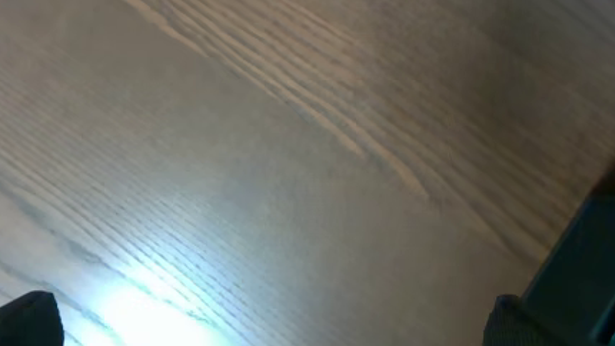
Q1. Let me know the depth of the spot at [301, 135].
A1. Roughly 38.5 cm.

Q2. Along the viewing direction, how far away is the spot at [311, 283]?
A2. That's 38.1 cm.

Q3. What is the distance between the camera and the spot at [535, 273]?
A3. Maybe 38.9 cm.

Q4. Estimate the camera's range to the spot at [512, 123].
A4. The spot at [512, 123] sits about 39.3 cm away.

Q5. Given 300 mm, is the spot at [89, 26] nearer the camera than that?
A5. Nope.

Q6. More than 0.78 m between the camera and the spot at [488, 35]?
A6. Nope.

